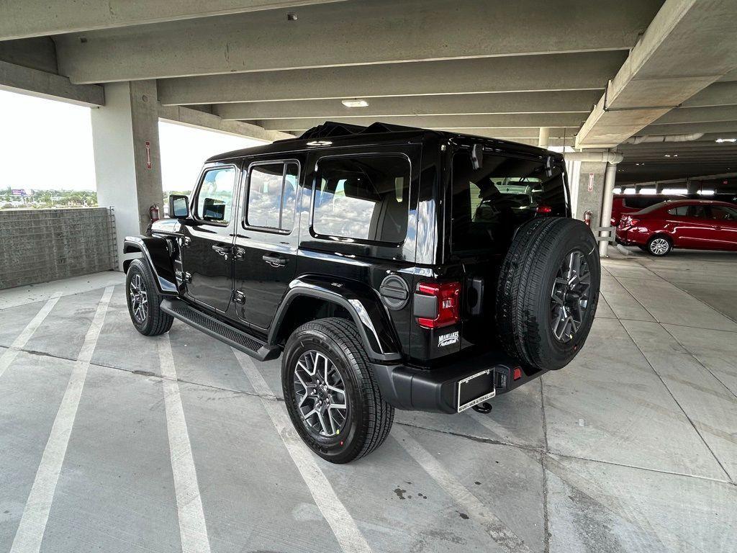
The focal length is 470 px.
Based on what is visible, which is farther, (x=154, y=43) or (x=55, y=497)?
(x=154, y=43)

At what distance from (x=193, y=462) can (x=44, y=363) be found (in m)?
2.54

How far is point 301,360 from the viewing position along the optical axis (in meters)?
2.95

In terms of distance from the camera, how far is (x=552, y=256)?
8.14 ft

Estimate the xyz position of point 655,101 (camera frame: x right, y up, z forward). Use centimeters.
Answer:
(411, 250, 672)

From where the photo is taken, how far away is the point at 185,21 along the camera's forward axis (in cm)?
685

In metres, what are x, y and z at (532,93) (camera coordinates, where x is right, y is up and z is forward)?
(3.24, 3.59, 9.22)

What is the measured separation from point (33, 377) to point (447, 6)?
590 centimetres

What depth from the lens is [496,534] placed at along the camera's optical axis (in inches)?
90.4

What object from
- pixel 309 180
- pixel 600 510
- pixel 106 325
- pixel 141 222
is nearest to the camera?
pixel 600 510

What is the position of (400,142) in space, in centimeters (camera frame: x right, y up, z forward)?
(18, 73, 256)

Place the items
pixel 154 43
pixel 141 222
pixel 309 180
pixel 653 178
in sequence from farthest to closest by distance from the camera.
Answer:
pixel 653 178
pixel 141 222
pixel 154 43
pixel 309 180

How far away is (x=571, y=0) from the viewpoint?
532 centimetres

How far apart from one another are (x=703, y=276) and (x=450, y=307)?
386 inches

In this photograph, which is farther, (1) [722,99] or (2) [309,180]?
(1) [722,99]

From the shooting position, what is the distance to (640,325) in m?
5.91

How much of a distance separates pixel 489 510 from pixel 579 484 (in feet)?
2.03

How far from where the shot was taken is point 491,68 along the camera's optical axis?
7.31 metres

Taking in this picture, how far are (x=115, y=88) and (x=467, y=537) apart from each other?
31.6 feet

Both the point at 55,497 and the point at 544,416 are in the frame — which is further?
the point at 544,416

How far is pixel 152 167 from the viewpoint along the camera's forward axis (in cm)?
934

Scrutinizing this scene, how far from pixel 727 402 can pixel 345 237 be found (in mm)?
3380

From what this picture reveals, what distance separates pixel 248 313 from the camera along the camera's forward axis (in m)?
3.59
